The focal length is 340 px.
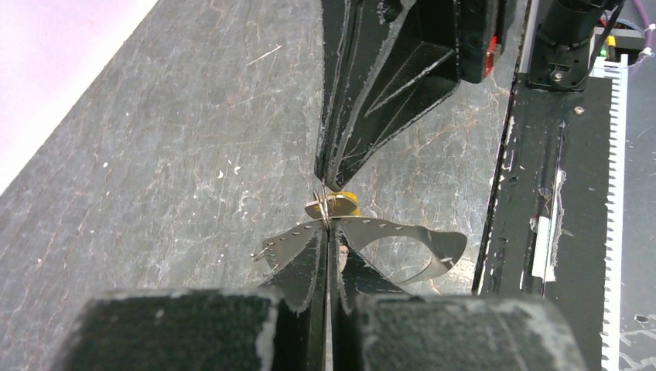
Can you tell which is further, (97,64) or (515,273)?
(97,64)

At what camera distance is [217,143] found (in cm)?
49.8

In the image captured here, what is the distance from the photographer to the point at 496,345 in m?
0.030

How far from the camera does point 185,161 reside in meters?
0.494

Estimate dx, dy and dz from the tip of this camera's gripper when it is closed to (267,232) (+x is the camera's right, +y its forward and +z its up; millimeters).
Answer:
(-81, 272, -39)

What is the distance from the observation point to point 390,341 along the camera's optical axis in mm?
31

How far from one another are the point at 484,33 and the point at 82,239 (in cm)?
54.5

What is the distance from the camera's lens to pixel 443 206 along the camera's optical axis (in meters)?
0.399

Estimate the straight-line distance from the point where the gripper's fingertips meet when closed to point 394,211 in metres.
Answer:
0.268

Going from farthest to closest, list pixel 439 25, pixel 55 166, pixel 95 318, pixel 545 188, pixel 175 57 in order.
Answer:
pixel 175 57, pixel 55 166, pixel 545 188, pixel 439 25, pixel 95 318

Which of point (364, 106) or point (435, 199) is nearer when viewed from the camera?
point (364, 106)

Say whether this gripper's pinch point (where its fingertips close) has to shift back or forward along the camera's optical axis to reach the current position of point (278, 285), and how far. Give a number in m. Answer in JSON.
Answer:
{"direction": "back", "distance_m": 0.068}

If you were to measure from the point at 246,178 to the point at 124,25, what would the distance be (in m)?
0.479

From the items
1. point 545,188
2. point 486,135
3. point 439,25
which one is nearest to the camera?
point 439,25

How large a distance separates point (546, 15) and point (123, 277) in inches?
26.08

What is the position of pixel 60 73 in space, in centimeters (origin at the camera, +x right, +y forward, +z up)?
(-48.5, 58.8, 20.1)

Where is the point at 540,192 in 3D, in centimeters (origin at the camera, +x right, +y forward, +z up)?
(24.0, 38.6, -0.6)

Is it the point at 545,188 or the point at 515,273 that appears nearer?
the point at 515,273

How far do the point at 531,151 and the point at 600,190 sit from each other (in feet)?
0.272

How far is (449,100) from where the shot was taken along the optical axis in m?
0.463

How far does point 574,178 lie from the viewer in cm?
38.4

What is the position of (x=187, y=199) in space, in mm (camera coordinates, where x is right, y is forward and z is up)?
(-202, 462, -18)

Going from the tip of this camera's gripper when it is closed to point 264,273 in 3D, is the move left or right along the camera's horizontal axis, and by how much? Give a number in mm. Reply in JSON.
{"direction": "left", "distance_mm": 80}

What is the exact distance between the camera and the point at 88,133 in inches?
21.81

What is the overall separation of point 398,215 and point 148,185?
360 mm

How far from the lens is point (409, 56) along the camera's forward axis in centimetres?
14.2

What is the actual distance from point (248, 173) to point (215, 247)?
10.9 cm
